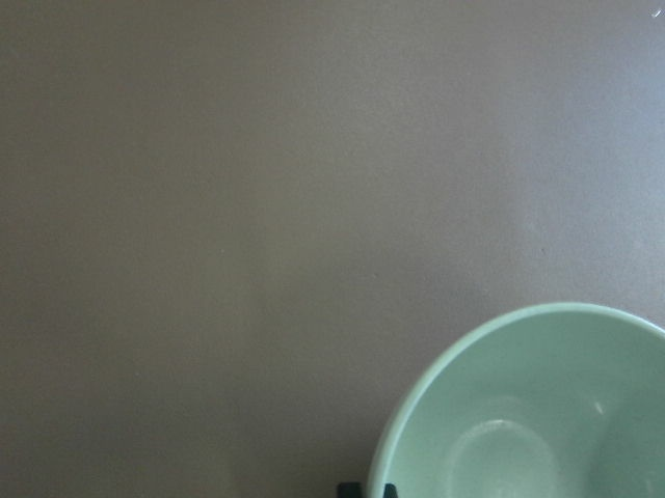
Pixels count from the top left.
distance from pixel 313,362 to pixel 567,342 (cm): 9.9
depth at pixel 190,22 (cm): 22.7
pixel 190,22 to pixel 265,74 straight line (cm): 4.2
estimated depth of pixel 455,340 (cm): 22.0
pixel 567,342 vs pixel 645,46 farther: pixel 645,46
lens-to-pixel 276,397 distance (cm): 19.7
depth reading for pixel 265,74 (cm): 22.9
